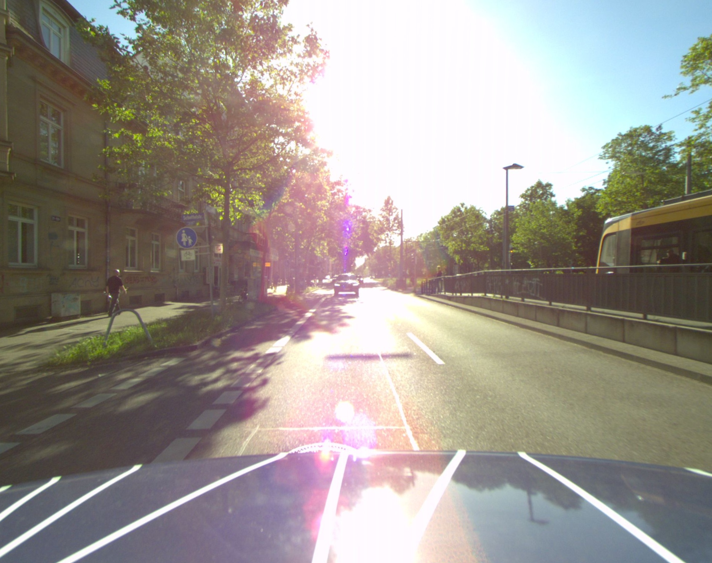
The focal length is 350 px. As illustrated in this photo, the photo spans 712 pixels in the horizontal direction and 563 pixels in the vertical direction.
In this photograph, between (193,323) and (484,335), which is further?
(193,323)

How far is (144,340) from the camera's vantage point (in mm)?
7210

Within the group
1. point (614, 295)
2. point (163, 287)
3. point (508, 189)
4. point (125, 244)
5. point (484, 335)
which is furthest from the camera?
point (163, 287)

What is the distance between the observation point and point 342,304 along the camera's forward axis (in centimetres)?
1908

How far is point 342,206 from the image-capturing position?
3181cm

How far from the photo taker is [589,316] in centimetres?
755

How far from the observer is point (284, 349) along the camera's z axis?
7.86 metres

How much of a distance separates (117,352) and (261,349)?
2.89 meters

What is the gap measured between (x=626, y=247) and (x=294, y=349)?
11.0m

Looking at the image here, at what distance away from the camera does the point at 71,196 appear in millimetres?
11867

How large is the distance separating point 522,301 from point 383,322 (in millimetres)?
4205

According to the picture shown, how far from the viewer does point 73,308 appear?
1139cm

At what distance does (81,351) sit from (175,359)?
5.78 feet

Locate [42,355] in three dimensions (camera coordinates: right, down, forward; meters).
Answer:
(-7.00, 1.64, 7.50)

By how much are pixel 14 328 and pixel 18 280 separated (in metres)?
1.41

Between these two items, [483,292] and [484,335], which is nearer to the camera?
[484,335]

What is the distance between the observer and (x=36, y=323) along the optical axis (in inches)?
410

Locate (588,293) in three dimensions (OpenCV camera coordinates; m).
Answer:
(4.97, 0.24, 7.59)

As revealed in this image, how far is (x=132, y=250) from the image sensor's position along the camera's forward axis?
51.7ft

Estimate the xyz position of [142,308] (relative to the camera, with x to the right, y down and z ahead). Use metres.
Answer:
(-9.92, 1.22, 15.71)

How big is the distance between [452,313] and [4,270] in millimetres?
14428

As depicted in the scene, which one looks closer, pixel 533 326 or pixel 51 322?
pixel 533 326

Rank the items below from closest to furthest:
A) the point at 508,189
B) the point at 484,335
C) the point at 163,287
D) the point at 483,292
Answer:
the point at 484,335 < the point at 508,189 < the point at 483,292 < the point at 163,287
